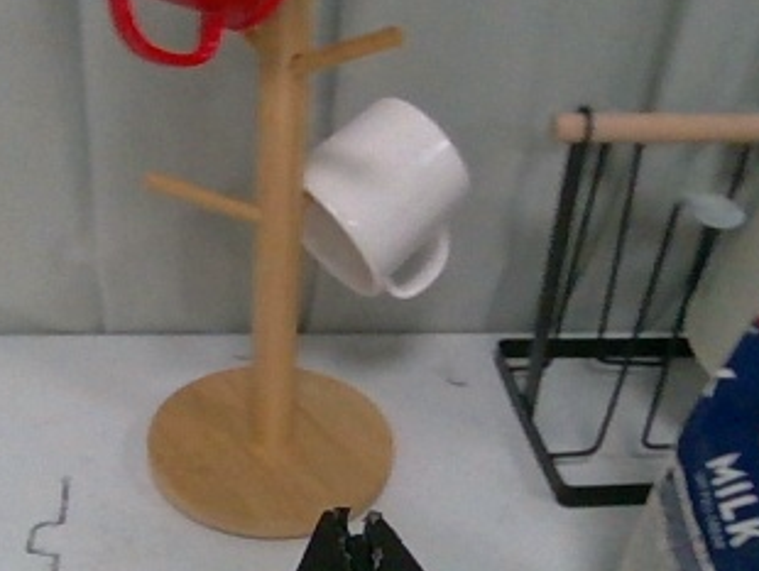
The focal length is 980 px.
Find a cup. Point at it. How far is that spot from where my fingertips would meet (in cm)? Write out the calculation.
Where the fingertips would meet: at (331, 520), depth ~ 10.2 cm
Cup: at (383, 177), depth ~ 43.2 cm
Forward = object depth - fingertip depth = 43.2 - 10.2 = 33.0 cm
Right of the fingertips ~ 5.2 cm
Down from the fingertips ~ -8.2 cm
Distance = sqrt(forward**2 + right**2 + down**2) = sqrt(33.0**2 + 5.2**2 + (-8.2)**2) = 34.4 cm
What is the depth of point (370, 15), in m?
0.467
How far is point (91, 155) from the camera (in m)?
0.506
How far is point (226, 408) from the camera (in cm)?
52.1
